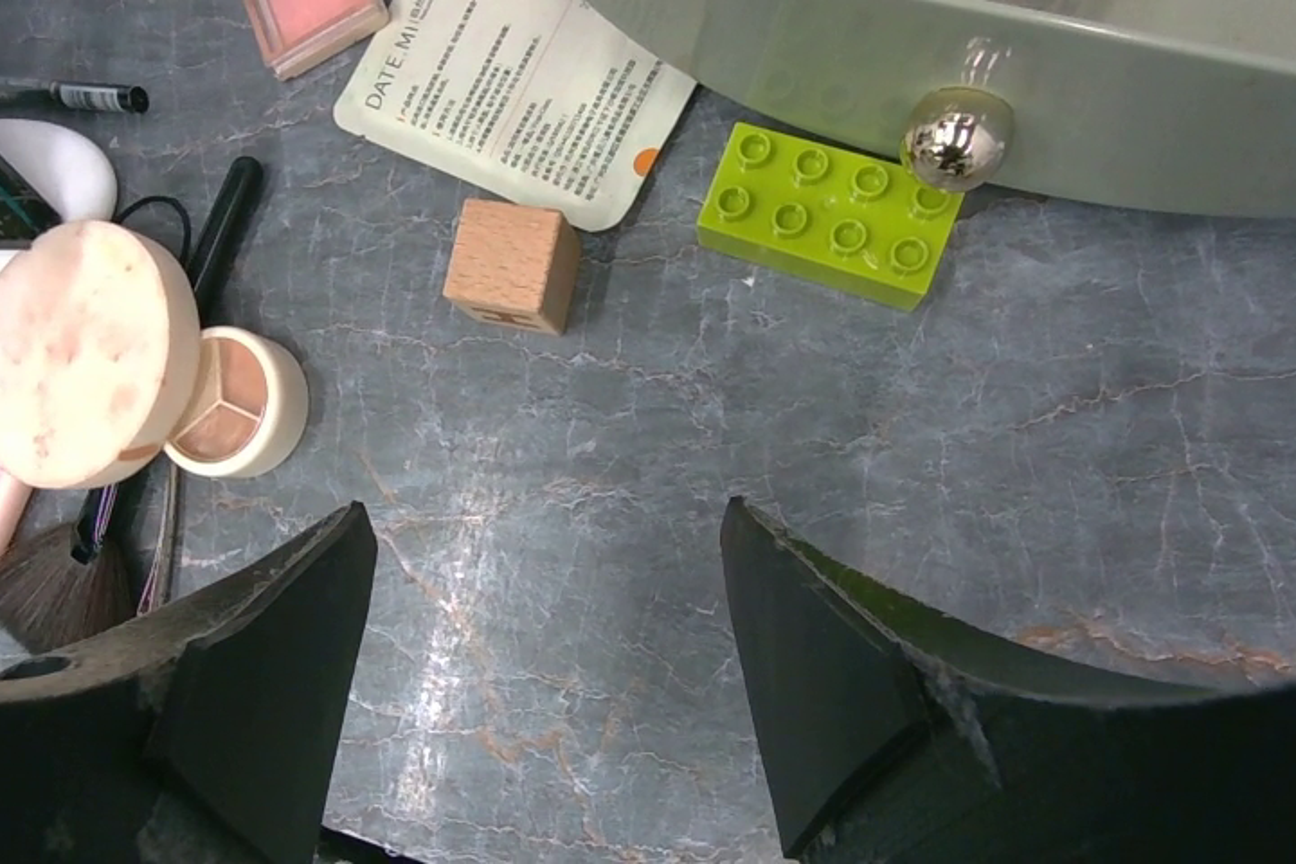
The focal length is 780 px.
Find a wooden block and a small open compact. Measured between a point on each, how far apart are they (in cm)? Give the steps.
Wooden block: pixel (512, 265), depth ≈ 21.7 cm
Small open compact: pixel (227, 405), depth ≈ 24.9 cm
Offset in the image plane ≈ 10.1 cm
Depth offset = 24.9 - 21.7 = 3.2 cm
Straight-line distance = sqrt(offset in the image plane^2 + depth offset^2) = sqrt(10.1^2 + 3.2^2) = 10.6 cm
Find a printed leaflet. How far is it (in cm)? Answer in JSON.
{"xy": [515, 90], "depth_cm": 25.0}
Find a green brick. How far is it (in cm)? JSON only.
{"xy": [830, 213], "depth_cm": 20.8}
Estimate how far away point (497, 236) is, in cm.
21.9
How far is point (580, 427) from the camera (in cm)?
23.8
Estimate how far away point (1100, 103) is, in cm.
15.3
